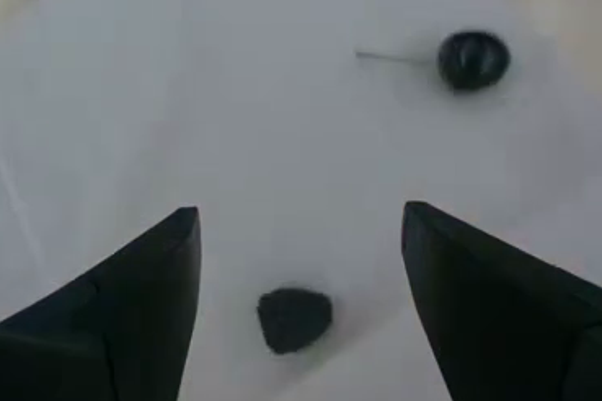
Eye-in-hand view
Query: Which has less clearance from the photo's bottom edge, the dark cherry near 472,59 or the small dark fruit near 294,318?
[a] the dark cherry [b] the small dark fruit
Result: [b] the small dark fruit
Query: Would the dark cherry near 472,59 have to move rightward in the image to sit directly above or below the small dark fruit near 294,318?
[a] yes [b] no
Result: [b] no
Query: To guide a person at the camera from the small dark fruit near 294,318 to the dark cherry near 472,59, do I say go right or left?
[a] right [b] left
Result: [a] right
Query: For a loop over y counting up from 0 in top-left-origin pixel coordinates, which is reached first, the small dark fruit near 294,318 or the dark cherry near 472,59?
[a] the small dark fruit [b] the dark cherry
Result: [b] the dark cherry
